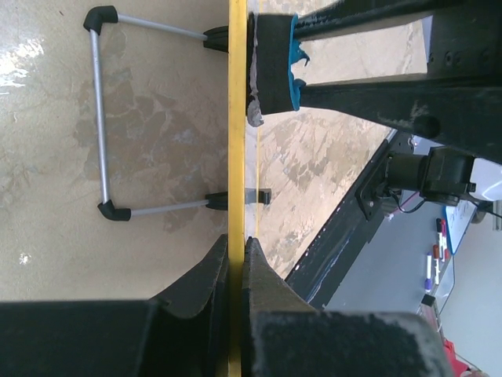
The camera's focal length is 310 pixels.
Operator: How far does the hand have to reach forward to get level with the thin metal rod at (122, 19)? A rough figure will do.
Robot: ~17 cm
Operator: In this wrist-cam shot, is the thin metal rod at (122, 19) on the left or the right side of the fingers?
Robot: Left
